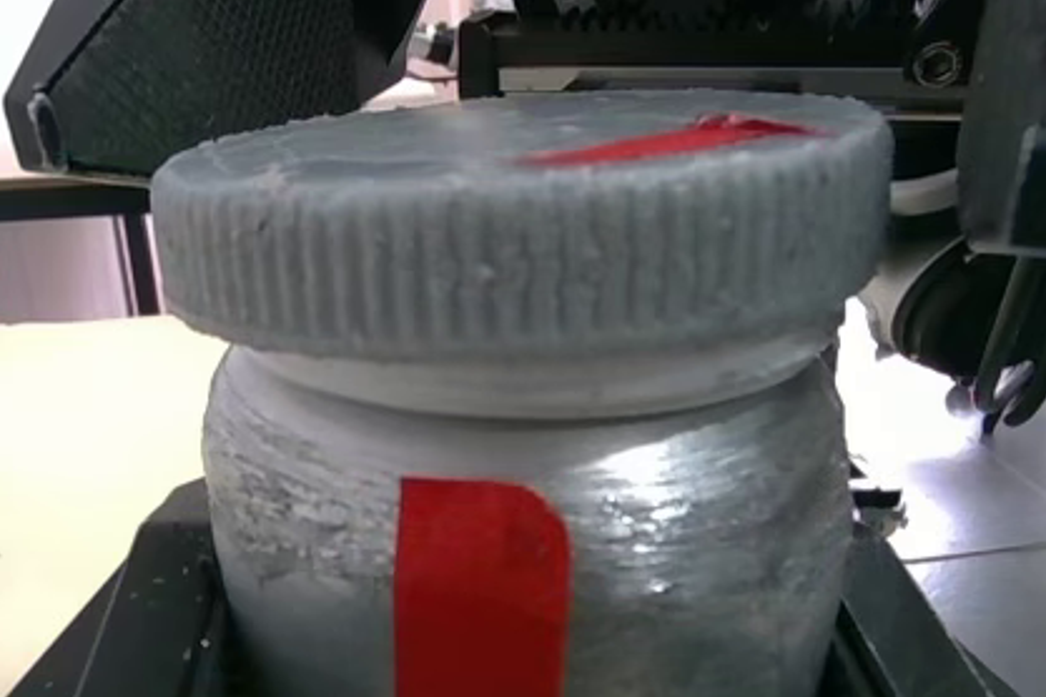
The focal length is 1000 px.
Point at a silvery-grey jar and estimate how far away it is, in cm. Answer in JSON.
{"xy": [475, 658], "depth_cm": 6.0}
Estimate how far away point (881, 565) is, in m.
0.07
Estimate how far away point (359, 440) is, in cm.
6.1
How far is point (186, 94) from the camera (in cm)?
9.6
